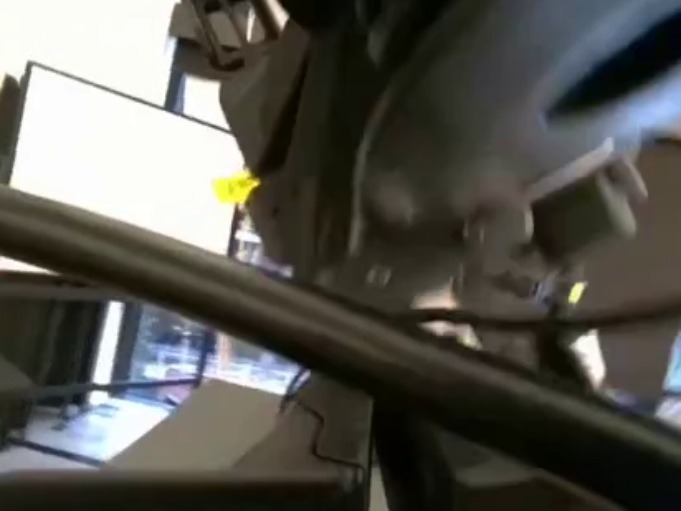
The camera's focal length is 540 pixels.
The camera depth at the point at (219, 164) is 9.6 feet.
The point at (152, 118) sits 8.5 feet from the camera.
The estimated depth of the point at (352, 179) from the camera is 0.3 feet.
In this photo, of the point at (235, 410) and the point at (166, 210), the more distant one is the point at (166, 210).
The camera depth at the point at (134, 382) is 10.2 feet.
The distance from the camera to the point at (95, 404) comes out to 10.0 feet.
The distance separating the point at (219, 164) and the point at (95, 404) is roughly 5.2 feet.
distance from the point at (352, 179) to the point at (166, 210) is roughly 9.2 feet
